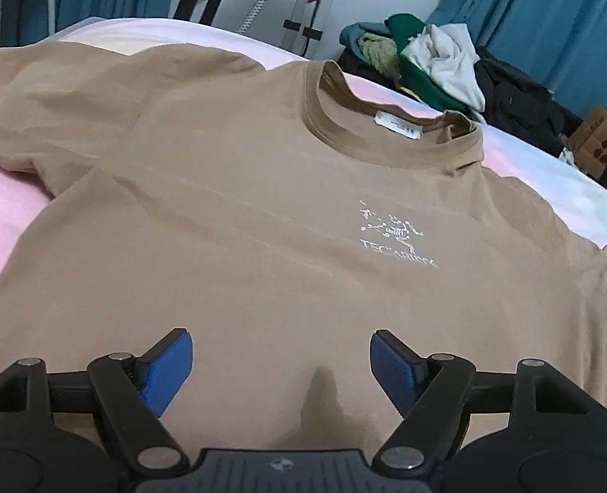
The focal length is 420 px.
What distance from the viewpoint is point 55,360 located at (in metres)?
0.151

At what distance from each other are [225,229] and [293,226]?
0.051 metres

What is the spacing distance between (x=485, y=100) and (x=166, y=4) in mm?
1325

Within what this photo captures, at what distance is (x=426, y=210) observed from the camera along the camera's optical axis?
1.217 feet

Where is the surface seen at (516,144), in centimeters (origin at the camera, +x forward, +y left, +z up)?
(61.4, -35.2, 16.4)

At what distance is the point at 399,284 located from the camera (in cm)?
28.7

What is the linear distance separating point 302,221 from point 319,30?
0.953 m

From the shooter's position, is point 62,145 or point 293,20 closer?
point 62,145

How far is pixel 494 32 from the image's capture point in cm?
151.3

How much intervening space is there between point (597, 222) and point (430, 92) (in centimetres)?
77.1

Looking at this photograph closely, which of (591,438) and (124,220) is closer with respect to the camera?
(591,438)

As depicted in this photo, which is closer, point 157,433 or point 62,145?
point 157,433

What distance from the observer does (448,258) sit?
1.076ft

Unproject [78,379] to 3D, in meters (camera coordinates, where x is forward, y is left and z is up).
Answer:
(0.085, 0.052, -0.032)

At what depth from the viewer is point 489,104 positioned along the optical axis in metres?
1.205

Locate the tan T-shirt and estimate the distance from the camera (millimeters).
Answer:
[279, 207], 297 millimeters

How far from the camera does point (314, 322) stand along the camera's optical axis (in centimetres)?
23.4

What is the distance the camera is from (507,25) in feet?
4.852
